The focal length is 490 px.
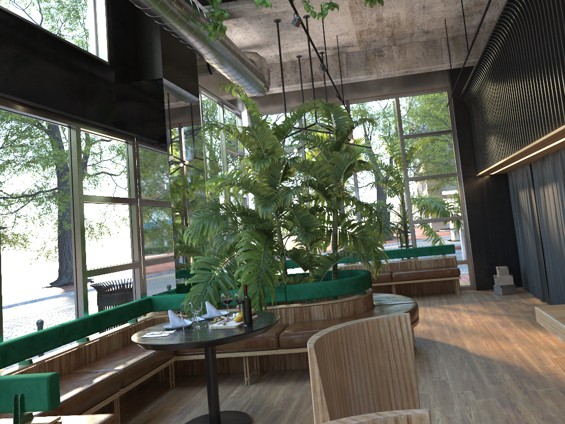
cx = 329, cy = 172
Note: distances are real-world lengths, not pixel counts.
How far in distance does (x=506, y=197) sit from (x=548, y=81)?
466 cm

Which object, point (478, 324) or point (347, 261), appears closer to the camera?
point (478, 324)

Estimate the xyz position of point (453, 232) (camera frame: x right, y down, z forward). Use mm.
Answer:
(2315, 1112, 9097)

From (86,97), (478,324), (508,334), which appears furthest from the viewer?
(478,324)

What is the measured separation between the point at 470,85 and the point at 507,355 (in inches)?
183

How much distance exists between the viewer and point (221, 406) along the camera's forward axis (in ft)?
13.5

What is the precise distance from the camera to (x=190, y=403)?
14.0 feet

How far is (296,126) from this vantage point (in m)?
9.72

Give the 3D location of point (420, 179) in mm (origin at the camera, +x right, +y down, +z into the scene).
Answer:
(1720, 119, 9207)

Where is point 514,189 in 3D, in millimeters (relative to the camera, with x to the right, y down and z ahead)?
(3116, 283, 8238)

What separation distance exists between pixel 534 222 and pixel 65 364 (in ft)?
20.2

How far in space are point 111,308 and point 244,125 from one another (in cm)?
546

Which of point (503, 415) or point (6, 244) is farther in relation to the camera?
point (6, 244)

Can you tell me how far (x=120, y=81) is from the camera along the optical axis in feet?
17.2

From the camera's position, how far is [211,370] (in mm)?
3682

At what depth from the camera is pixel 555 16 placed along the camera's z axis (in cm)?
411

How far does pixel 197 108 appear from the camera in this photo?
650cm

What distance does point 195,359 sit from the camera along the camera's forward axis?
5.14 metres

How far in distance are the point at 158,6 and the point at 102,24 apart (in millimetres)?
1039

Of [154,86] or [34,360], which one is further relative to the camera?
[154,86]

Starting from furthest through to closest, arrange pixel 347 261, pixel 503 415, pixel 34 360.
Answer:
pixel 347 261, pixel 34 360, pixel 503 415

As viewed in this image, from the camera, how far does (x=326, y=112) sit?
19.4 feet

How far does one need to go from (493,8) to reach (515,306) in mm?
4453
